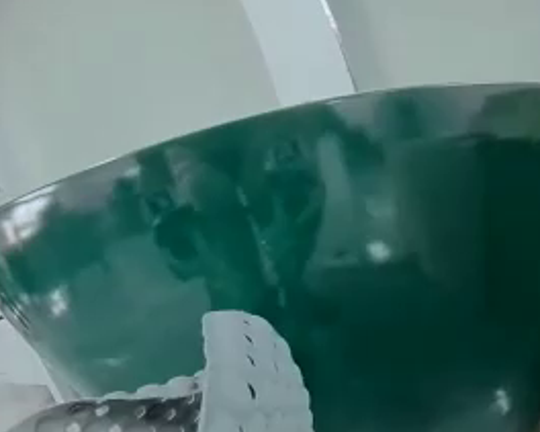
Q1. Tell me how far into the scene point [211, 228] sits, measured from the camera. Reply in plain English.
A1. About 32.0 cm.

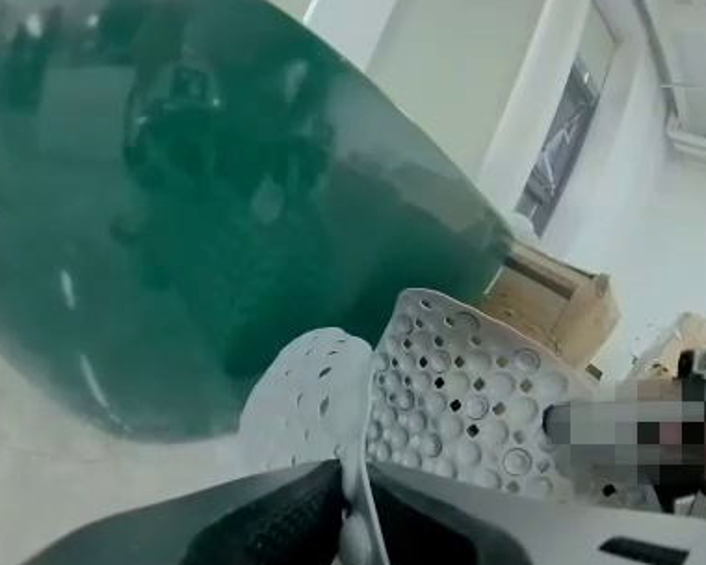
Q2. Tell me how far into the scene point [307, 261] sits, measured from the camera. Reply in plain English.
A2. About 30.3 cm.

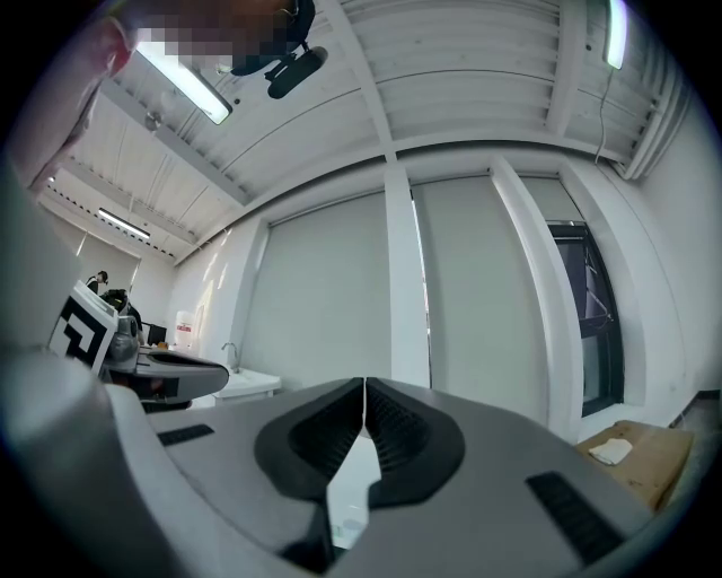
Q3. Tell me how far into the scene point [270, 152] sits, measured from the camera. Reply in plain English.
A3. About 136.9 cm.

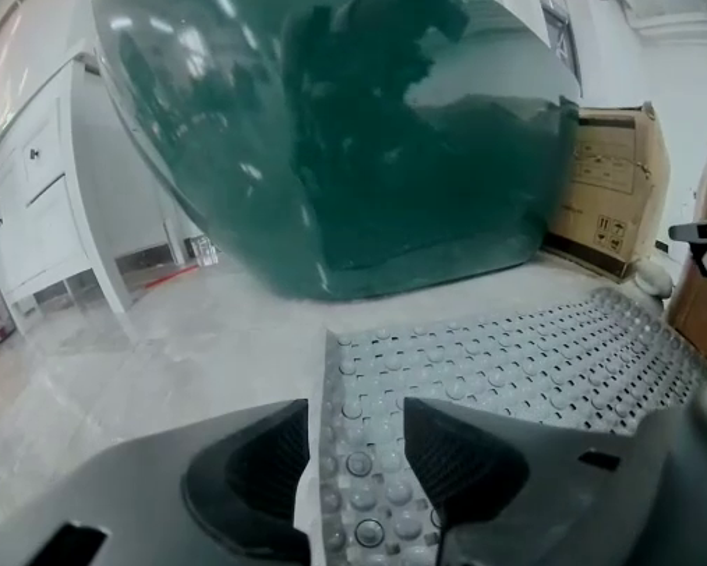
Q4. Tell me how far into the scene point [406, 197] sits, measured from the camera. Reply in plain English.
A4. About 28.5 cm.

